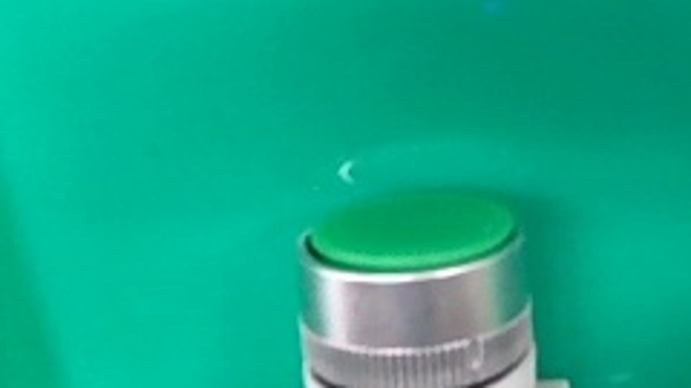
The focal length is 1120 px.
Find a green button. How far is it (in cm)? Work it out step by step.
Position in the image: (421, 231)
Edges: (309, 241), (513, 222)
Size in the image = √((513 - 309)² + (241 - 222)²) = 205 px
Real size ≈ 2.5 cm
Distance from the camera = focal length · real size / size in the image = 1120 · 2.5 / 205 = 13.7 cm
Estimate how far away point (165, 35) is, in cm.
14.2
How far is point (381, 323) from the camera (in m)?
0.13
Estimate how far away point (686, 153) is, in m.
0.14
